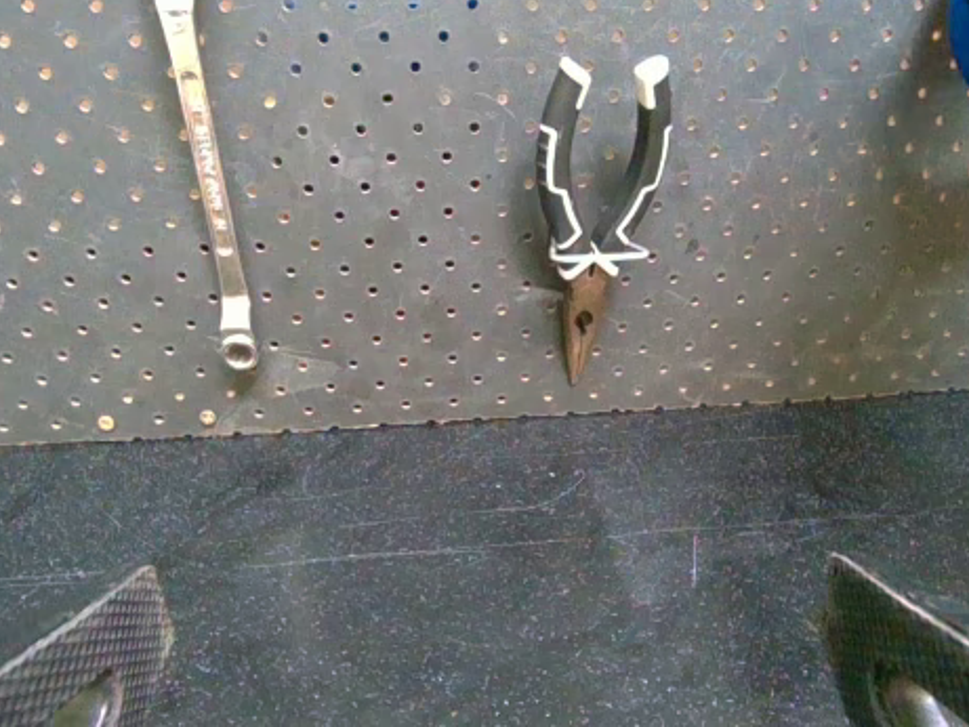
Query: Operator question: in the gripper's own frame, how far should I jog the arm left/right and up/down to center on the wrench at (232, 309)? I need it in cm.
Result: Move the gripper 13.3cm to the left and 5.5cm down.
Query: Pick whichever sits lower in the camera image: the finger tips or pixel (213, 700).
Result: In the camera image, pixel (213, 700) appears lower than the finger tips.
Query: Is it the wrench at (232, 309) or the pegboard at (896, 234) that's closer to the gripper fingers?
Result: Should be the wrench.
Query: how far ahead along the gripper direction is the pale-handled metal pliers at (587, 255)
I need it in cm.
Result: It's 23.5cm.
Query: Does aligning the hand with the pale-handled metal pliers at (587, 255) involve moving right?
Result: Yes.
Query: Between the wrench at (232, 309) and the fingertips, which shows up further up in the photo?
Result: In the photo, the wrench at (232, 309) appears further up.
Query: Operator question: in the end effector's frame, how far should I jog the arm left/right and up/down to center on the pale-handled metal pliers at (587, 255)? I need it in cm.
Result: Go 3.6cm to the right and 2.7cm down.
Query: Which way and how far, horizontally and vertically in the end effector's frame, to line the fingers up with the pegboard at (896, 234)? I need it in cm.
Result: It's 20.3cm to the right and 3.1cm down.
